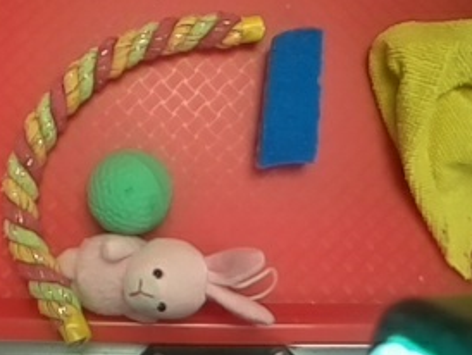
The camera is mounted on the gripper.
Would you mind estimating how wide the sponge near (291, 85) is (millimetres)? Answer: 28 millimetres
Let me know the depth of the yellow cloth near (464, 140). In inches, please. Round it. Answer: 11 inches
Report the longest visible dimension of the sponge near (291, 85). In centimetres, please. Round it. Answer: 7 centimetres
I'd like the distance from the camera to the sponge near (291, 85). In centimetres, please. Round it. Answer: 28 centimetres
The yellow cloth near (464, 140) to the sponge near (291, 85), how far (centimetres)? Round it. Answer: 9 centimetres
